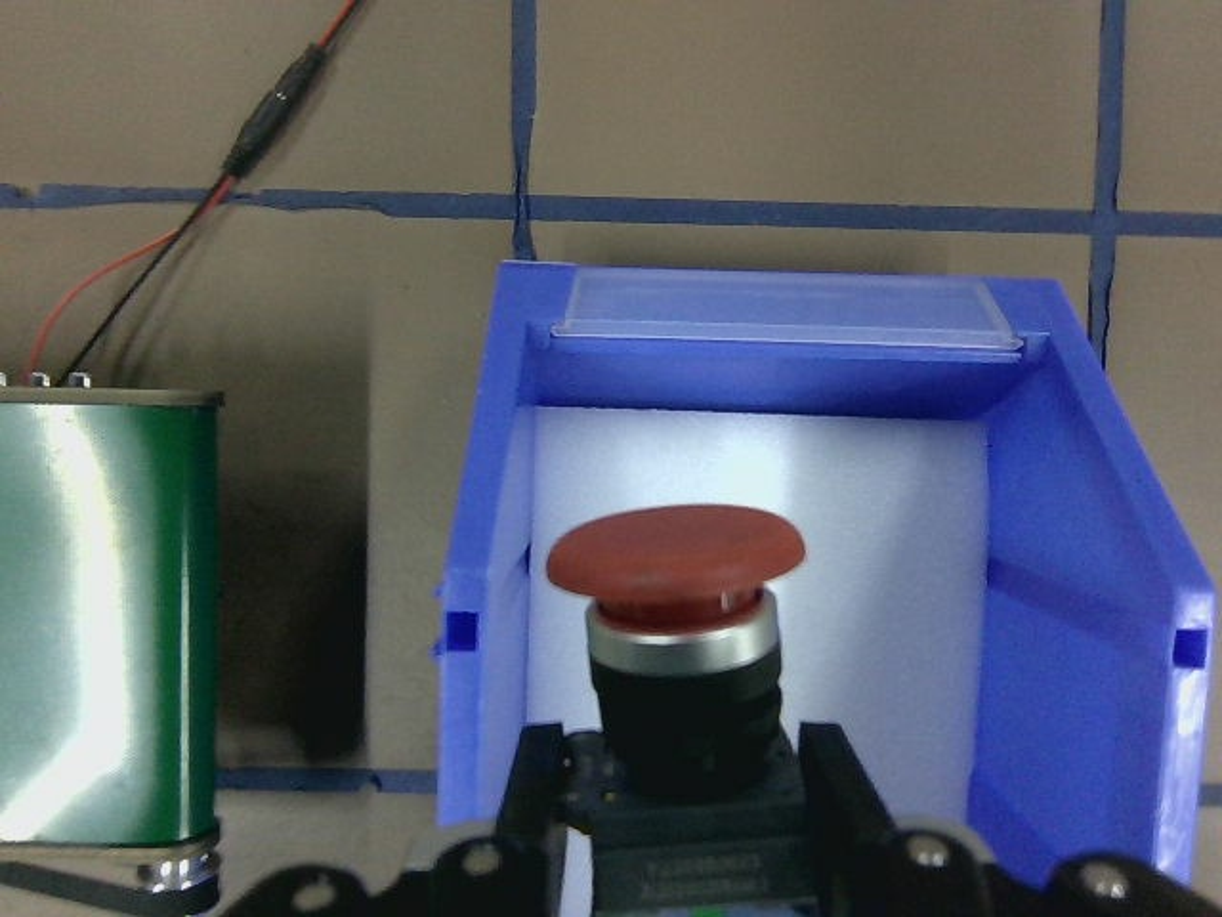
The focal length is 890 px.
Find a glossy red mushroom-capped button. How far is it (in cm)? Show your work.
Position in the image: (663, 564)
Edges: (555, 582), (803, 547)
Span in the image = √((803 − 555)² + (582 − 547)²) = 250 px
Physical span ≈ 3.9 cm
Depth = focal length × physical span / span in the image = 890 × 3.9 / 250 = 13.9 cm
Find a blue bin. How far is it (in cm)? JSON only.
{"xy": [1096, 616], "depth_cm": 26.8}
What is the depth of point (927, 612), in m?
0.338
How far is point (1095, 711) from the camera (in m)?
0.268
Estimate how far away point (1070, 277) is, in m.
0.362
